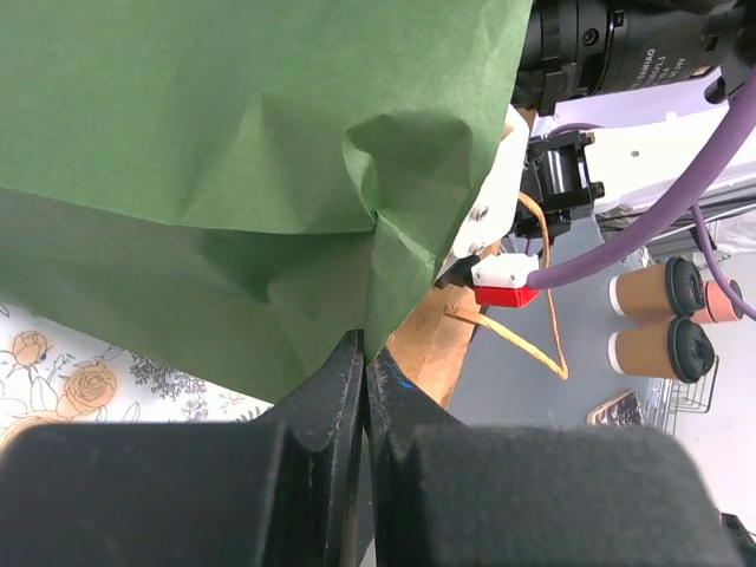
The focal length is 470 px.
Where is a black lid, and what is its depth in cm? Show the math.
Position in the image: (689, 345)
Endpoints: (675, 318), (701, 375)
Span in the image = √((701 − 675)² + (375 − 318)²) = 63 px
Physical span ≈ 8.0 cm
Depth = focal length × physical span / span in the image = 470 × 8.0 / 63 = 59.7 cm
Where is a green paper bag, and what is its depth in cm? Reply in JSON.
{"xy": [240, 182], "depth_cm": 11.8}
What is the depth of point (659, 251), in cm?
86.4
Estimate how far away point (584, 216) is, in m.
0.427
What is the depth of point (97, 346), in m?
0.282
